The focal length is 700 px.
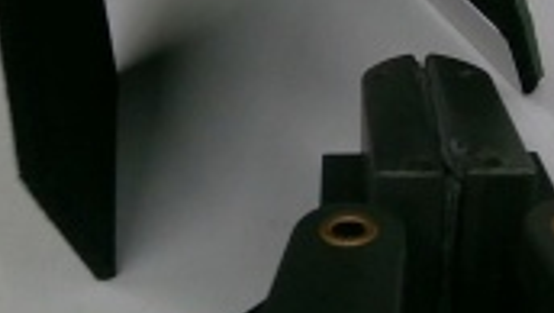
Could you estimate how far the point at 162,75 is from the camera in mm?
157

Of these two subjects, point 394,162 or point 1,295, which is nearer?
point 394,162

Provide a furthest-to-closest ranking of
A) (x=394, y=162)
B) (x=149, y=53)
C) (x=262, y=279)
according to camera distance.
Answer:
(x=149, y=53) > (x=262, y=279) > (x=394, y=162)

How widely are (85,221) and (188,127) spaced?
2.9 cm

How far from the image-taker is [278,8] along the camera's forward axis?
6.21 inches

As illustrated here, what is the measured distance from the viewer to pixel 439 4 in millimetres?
150

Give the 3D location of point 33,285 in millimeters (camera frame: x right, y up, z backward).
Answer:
(-46, -24, -144)

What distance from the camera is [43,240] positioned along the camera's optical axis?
0.147m

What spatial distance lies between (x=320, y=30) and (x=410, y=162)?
7.9cm

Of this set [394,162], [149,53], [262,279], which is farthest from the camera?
[149,53]

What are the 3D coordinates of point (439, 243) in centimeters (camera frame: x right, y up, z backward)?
(1.9, -1.0, -7.9)

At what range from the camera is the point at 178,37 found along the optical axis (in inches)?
6.30

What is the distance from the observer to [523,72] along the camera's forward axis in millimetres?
133

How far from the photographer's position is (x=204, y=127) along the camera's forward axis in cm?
15.0

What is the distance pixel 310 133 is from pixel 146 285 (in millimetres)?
42

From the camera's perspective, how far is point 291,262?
68mm

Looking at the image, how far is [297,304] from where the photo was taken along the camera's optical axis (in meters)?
0.063

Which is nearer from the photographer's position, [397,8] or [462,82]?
[462,82]

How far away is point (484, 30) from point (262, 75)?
0.049m

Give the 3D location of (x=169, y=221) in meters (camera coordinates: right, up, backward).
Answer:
(-0.020, -0.012, -0.143)

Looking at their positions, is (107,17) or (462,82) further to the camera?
(107,17)

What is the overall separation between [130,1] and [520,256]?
0.122m
